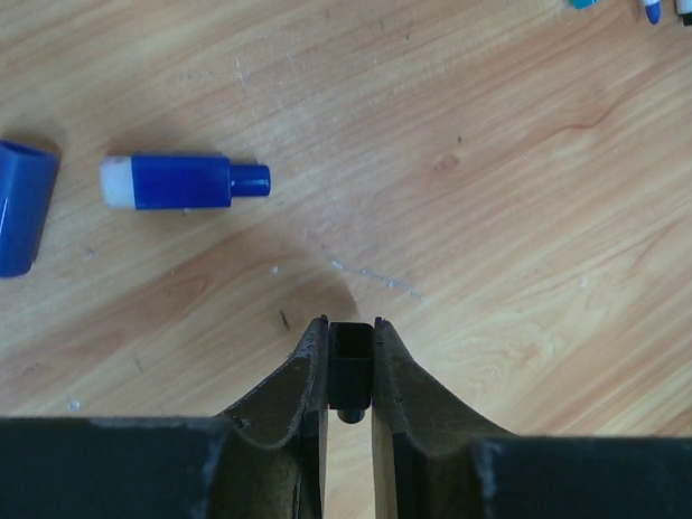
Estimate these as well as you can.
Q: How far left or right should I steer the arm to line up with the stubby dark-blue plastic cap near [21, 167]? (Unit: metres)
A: left: 0.072 m
